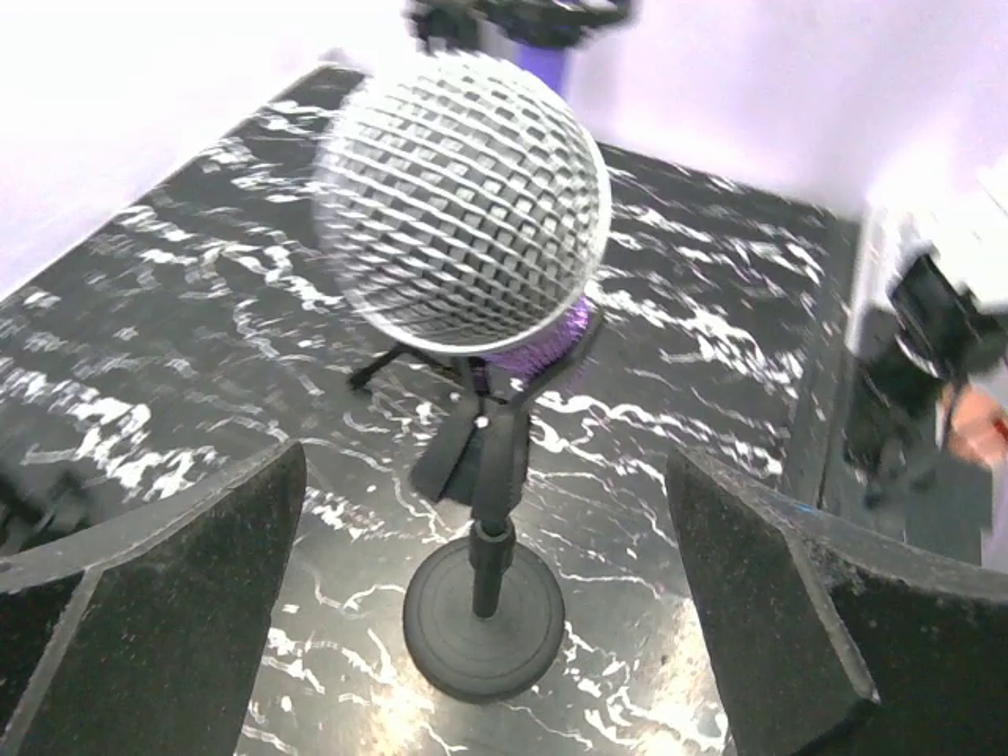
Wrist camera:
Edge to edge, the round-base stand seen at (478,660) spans 0.109 m.
